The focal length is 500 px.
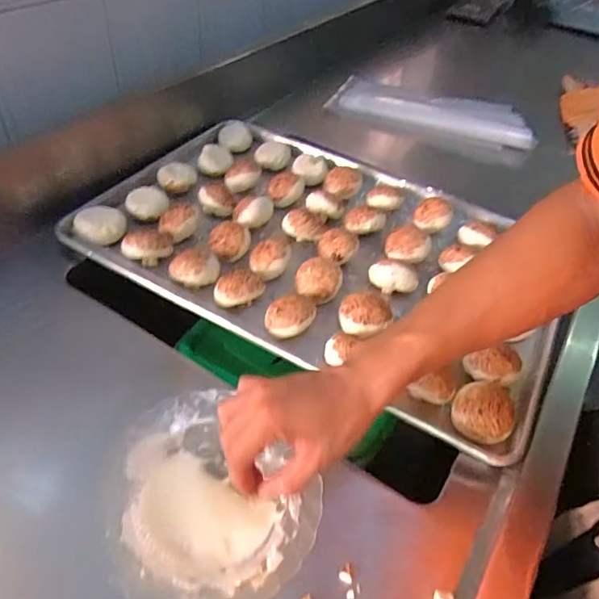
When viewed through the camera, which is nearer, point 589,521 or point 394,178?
point 589,521

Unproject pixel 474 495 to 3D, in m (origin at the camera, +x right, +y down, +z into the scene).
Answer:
(0.167, 0.187, 0.476)

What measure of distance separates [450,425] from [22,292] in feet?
1.614

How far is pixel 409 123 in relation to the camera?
1.025 meters

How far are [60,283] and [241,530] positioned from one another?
0.365m

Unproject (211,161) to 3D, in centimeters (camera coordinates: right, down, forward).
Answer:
(-13.9, -21.8, 78.3)

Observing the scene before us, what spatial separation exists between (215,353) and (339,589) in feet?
1.034

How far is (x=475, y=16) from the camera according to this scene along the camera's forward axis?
6.076ft

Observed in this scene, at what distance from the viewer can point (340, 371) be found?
1.222 feet

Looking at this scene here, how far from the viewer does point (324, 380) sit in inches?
14.36

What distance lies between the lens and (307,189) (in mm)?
806

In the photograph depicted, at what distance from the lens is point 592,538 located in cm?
45.5

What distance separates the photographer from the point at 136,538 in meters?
0.397

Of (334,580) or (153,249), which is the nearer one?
(334,580)

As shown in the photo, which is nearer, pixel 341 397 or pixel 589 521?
pixel 341 397

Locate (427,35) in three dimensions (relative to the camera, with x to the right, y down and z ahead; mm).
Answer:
(471, -970, 1829)

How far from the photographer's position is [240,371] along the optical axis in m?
0.611

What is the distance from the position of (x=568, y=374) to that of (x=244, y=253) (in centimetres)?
40.4

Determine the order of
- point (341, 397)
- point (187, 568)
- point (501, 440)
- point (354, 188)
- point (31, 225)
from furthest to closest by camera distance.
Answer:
1. point (354, 188)
2. point (31, 225)
3. point (501, 440)
4. point (187, 568)
5. point (341, 397)

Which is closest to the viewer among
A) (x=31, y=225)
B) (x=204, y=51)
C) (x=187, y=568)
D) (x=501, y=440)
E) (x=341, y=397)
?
(x=341, y=397)

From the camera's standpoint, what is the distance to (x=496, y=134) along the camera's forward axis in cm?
100.1

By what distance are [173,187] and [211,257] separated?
19.1 centimetres

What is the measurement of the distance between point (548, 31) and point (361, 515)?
76.93 inches
